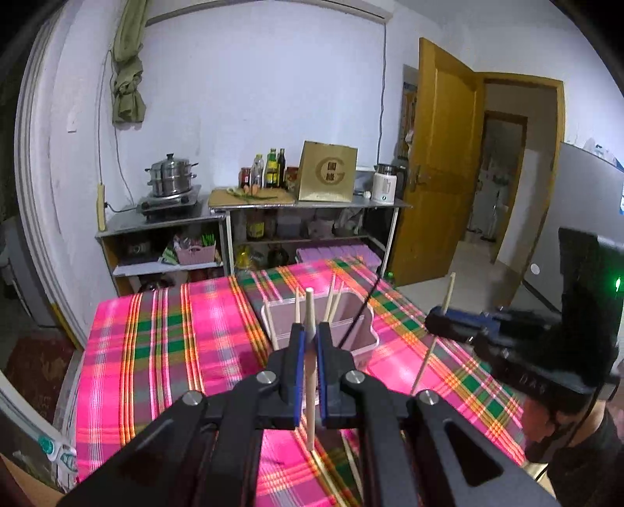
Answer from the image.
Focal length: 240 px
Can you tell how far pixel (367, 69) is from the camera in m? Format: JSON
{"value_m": 1.253}
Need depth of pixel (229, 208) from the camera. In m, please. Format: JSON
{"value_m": 1.080}
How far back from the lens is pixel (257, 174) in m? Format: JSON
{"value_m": 1.441}
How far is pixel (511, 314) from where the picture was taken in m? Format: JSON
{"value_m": 0.150}
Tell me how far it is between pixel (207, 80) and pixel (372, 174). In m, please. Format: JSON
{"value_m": 1.245}
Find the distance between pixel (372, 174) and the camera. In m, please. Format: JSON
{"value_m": 1.446}
